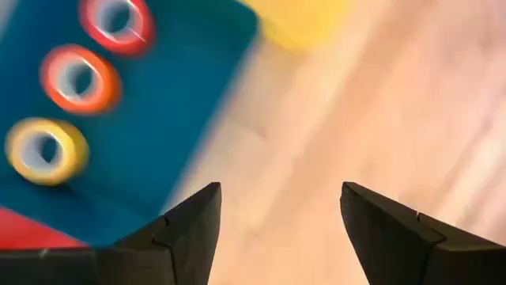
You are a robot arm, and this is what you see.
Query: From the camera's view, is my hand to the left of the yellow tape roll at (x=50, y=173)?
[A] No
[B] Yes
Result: [A] No
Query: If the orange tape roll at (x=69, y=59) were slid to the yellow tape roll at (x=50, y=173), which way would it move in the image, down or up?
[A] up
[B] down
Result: [B] down
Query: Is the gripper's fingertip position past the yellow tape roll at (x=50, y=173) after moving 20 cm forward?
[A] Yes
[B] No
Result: [A] Yes
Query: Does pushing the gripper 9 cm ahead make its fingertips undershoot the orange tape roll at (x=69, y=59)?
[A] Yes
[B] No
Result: [A] Yes
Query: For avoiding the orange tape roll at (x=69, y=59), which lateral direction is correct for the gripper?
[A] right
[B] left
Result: [A] right
